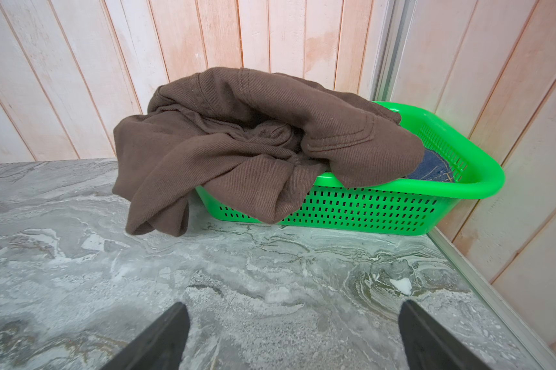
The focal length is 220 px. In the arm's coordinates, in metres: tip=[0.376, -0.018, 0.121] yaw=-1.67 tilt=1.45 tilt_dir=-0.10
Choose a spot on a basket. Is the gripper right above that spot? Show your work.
Basket: at (366, 207)
Going straight down, the gripper lands: below the picture
Gap right in the picture ≈ 0.084 m
Gap up in the picture ≈ 0.139 m
Picture right, in the arm's axes = (cos(yaw), sin(yaw)) = (cos(-1.67), sin(-1.67)) = (-0.099, -0.995)
Picture up, in the arm's axes = (-sin(yaw), cos(yaw)) = (0.995, -0.099)
Move = gap right × picture right + gap up × picture up = 0.084 × (-0.099, -0.995) + 0.139 × (0.995, -0.099) = (0.130, -0.097) m
New position = tip + move = (0.376, -0.018) + (0.130, -0.097) = (0.506, -0.115) m
Distance to move = √(0.130² + (-0.097)²) = 0.162 m
Lined up (within 0.02 m)? 0.162 ≥ 0.02, so no
